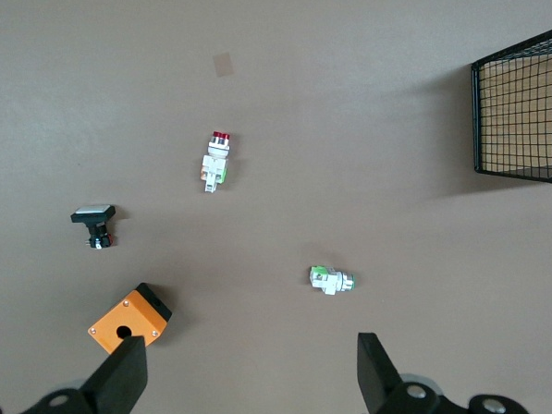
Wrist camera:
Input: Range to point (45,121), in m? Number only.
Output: 0.498
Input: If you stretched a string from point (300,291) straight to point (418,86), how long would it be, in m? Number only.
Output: 0.344
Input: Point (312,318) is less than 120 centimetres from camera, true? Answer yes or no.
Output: Yes.
